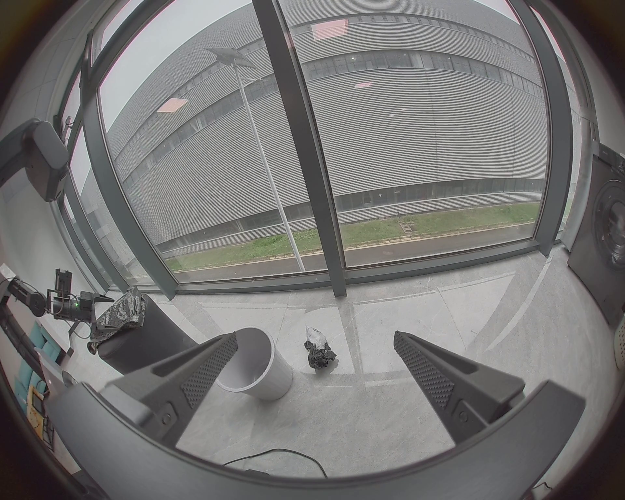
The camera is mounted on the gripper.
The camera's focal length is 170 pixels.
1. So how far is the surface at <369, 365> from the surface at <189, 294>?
About 137.8 cm apart.
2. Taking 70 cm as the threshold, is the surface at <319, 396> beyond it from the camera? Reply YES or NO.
NO.
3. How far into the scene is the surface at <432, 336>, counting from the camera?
Around 51.0 cm.
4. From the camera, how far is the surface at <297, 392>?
49.4 cm.
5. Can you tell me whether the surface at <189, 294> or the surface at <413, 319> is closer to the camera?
The surface at <413, 319> is closest.
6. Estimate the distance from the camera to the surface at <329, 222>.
Depth: 61.0 cm.
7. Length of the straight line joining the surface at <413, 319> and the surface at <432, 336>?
That's roughly 10.5 cm.
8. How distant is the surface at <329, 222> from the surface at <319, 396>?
Somewhere around 62.3 cm.
